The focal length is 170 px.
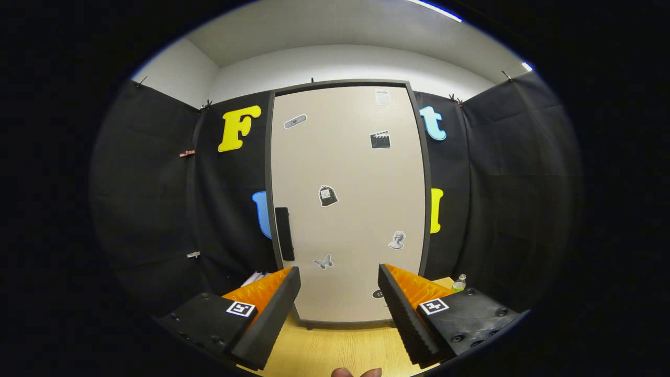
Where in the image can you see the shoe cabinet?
[348,204]

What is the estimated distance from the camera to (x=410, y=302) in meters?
0.072

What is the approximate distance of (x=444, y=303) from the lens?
0.186ft

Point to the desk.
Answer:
(335, 351)

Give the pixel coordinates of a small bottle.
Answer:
(459, 283)
